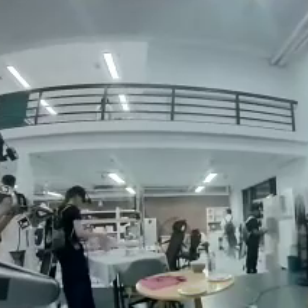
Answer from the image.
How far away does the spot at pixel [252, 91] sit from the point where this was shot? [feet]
14.6 feet
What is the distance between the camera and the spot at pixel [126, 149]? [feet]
13.3 feet
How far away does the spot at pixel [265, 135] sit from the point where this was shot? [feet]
12.5 feet
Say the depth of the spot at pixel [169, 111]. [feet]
14.0 feet
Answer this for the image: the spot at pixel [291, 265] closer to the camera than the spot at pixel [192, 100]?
yes
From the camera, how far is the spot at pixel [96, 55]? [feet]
17.7 feet
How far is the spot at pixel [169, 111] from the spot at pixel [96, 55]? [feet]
8.3 feet
